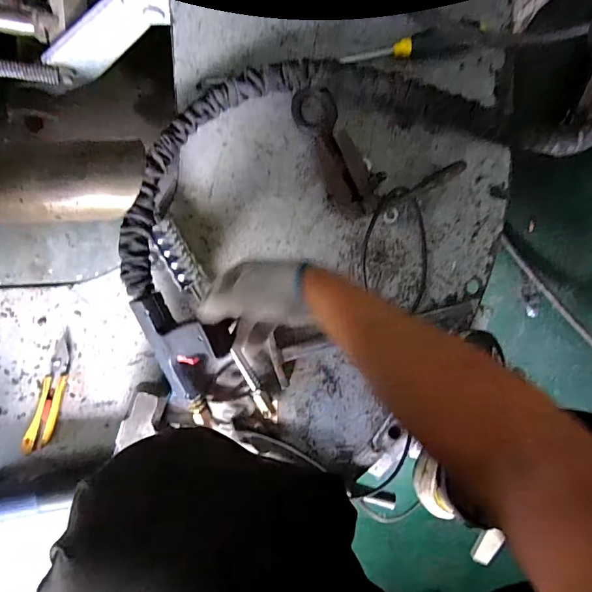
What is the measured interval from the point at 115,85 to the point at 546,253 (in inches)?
50.48

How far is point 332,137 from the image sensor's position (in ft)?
1.840

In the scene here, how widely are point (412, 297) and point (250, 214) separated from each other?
27.7 cm

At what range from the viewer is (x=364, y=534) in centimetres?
65.9

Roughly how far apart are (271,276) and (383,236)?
0.839ft

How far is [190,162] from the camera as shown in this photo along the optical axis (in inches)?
23.51

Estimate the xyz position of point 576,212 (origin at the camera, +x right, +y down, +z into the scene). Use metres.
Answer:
(0.790, -0.234, 1.144)

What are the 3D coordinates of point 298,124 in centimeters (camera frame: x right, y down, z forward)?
(0.3, -25.1, 59.5)

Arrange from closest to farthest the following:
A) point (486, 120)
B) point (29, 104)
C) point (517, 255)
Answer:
point (486, 120)
point (29, 104)
point (517, 255)

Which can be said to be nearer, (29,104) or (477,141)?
(477,141)

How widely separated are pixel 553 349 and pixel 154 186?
45.06 inches

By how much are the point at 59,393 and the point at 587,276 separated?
1347 millimetres

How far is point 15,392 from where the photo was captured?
627mm

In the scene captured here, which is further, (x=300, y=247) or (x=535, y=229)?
(x=535, y=229)

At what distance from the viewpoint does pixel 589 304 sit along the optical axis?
119.1 cm

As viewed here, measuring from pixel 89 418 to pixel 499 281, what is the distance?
106.0 cm

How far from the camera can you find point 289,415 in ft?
2.091

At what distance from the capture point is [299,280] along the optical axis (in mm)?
418

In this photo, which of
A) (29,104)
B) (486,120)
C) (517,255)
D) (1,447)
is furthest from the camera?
(517,255)

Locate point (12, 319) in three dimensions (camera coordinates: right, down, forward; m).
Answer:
(-0.428, 0.035, 0.614)

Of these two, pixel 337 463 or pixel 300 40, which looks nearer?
pixel 300 40

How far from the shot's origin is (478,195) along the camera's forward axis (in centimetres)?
61.6

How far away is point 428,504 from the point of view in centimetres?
59.3
